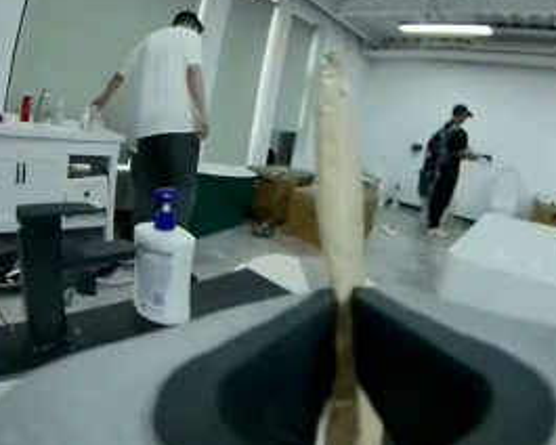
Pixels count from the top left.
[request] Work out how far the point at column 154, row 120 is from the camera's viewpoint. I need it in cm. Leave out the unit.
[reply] 177
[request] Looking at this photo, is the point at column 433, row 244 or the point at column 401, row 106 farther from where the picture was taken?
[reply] point at column 401, row 106
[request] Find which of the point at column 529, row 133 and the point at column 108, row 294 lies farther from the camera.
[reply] point at column 529, row 133
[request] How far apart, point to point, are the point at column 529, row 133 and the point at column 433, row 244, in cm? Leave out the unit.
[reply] 215
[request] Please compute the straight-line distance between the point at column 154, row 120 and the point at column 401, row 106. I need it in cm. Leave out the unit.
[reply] 386
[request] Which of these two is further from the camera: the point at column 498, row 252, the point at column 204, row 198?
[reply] point at column 204, row 198
